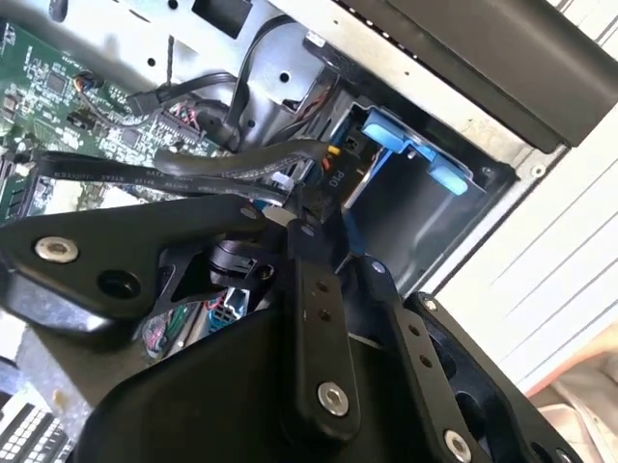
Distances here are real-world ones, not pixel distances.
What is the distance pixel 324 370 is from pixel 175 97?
248 millimetres

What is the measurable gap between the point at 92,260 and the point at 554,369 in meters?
0.485

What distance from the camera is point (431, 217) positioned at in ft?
0.643

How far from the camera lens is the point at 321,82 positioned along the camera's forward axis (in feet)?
0.634

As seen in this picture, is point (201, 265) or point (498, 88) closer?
point (201, 265)

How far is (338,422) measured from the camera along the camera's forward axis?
0.060m

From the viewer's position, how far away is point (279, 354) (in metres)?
0.077

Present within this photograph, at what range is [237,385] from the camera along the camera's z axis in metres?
0.066

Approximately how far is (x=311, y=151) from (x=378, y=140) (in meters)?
0.026

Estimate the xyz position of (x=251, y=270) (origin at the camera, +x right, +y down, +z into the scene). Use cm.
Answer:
(-1.6, 1.2, 11.0)

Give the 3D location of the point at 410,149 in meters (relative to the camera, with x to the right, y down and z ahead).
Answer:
(0.049, -0.038, 0.181)

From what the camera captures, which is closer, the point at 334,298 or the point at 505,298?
the point at 334,298

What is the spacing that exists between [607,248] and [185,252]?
0.391 meters

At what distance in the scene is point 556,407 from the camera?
592 millimetres

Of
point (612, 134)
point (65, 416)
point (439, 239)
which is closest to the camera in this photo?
point (65, 416)

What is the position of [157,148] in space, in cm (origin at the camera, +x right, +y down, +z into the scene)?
(-11.2, -6.2, 28.6)

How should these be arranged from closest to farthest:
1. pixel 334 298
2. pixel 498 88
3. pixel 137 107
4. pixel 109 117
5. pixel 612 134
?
pixel 334 298
pixel 498 88
pixel 137 107
pixel 109 117
pixel 612 134

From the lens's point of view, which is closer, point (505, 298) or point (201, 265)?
point (201, 265)

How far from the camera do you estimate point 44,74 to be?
265mm

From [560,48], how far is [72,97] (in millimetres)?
294

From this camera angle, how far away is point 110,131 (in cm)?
28.1

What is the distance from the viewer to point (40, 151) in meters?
0.288

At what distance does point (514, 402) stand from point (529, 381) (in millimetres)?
409
